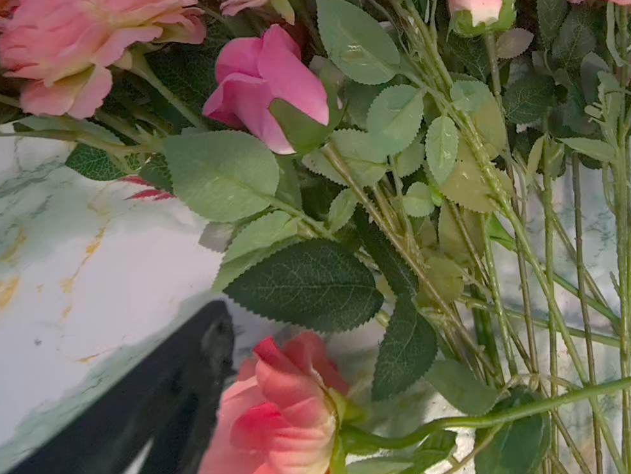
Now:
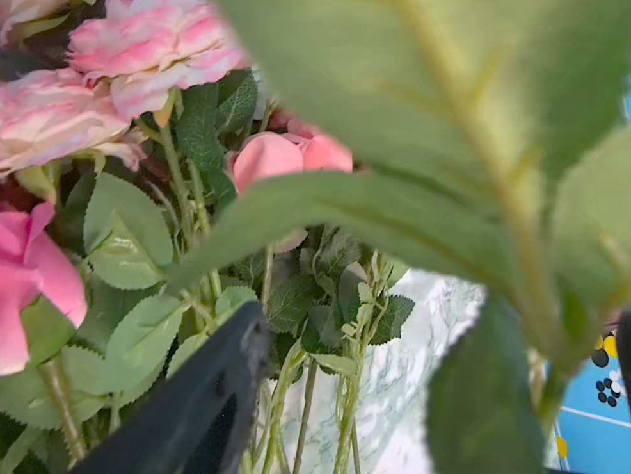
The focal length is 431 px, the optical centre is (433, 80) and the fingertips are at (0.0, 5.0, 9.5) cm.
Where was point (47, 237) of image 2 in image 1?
[291, 50]
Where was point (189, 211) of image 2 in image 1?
[407, 18]
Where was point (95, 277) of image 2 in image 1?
[344, 76]
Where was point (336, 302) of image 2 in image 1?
[577, 90]
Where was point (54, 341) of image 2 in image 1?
[309, 131]
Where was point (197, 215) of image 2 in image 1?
[414, 20]
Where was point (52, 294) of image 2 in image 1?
[291, 98]
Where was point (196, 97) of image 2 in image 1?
out of view
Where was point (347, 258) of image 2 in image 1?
[581, 50]
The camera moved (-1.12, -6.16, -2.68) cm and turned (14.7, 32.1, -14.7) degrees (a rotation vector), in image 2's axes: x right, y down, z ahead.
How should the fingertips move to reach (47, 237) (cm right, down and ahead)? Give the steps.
Same point in image 1: (291, 50)
Lens distortion: small
With the camera's turn undone = (291, 50) rotated by (-14.7, -32.1, 14.7) degrees = (-81, 81)
Disparity in y = 81 - 237 = -156 px
Pixels from centre = 81 - 80 = 1 px
Depth = (focal length * move down - pixels from centre * move ahead) / disparity = (431 * (-6.16) - 1 * (-2.68)) / (-156) = (-2654.96 - (-2.68)) / (-156) = -2652.28 / (-156) = 17.0 cm
Right of the camera ≈ -15.3 cm
Down from the camera ≈ 5.8 cm
Offset = (right, down, depth) - fingertips = (-15.3, 5.8, 17.0) - (0.0, 5.0, 9.5) = (-15.3, 0.8, 7.5) cm
Would closing now pinch that exact spot? no
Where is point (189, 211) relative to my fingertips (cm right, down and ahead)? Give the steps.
Same point in image 1: (407, 18)
Lens distortion: small, but non-square pixels can throw off triangulation
Depth by eye ≈ 22.8 cm
Right of the camera ≈ -13.0 cm
Down from the camera ≈ 6.5 cm
Offset = (right, down, depth) - fingertips = (-13.0, 6.5, 22.8) - (0.0, 5.0, 9.5) = (-13.0, 1.5, 13.3) cm
Would closing now pinch that exact spot? no
